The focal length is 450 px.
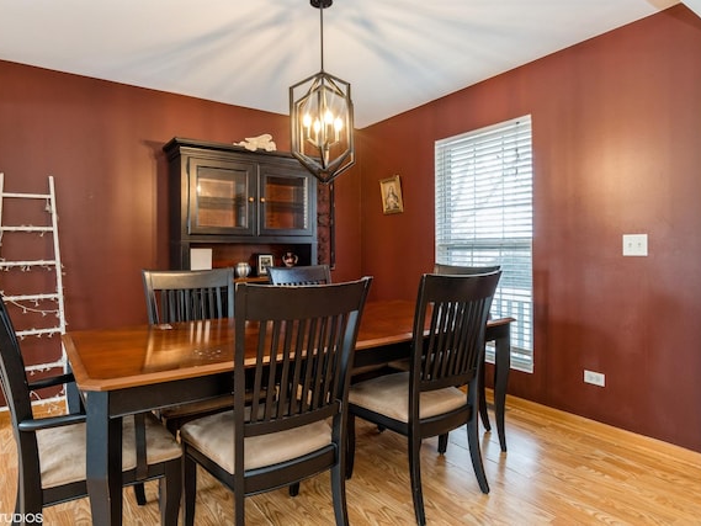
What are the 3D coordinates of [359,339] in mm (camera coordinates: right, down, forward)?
(34, 307, 1825)

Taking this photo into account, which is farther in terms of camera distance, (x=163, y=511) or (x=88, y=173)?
(x=88, y=173)

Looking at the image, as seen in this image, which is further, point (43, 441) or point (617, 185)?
point (617, 185)

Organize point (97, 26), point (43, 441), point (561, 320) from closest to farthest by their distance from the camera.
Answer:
point (43, 441), point (97, 26), point (561, 320)

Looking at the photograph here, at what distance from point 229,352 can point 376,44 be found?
213 centimetres

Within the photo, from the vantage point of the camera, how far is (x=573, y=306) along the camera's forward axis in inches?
114

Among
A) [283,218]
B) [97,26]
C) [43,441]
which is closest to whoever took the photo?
[43,441]

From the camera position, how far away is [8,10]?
91.0 inches

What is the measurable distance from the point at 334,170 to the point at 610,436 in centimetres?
220

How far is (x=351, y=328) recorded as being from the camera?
1571 millimetres

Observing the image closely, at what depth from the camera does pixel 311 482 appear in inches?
85.0

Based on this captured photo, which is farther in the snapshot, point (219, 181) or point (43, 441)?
point (219, 181)

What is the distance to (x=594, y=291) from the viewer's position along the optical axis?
9.13 ft

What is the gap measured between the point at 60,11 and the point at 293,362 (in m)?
2.27

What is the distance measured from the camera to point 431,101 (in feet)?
12.4

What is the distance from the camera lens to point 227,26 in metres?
2.52

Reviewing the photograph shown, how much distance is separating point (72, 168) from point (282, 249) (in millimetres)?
1717

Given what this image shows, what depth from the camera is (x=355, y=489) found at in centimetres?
208

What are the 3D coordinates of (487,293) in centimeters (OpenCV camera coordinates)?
(60, 14, 201)

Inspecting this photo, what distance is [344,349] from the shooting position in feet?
5.22

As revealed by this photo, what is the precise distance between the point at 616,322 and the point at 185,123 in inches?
132

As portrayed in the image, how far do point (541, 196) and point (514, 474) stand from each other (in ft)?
5.74

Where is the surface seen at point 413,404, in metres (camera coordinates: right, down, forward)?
(0.25, 0.57, 1.83)
